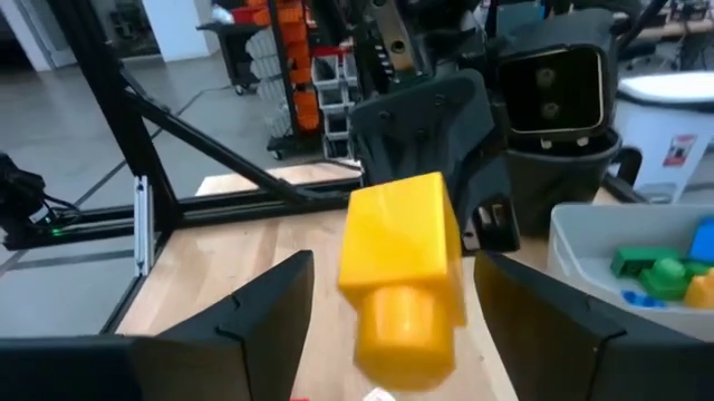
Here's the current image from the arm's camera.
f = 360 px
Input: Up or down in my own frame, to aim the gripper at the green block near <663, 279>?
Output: It's down.
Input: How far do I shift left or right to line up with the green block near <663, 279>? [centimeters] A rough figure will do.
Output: About 32 cm right, I think.
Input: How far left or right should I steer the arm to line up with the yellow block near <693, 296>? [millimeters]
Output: Approximately 336 mm right.
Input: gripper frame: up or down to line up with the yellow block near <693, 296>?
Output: You'd move down.
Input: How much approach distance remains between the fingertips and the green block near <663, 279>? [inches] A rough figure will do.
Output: Roughly 9 in ahead of the tips.
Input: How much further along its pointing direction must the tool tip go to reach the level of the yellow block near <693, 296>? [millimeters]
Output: Close to 217 mm.
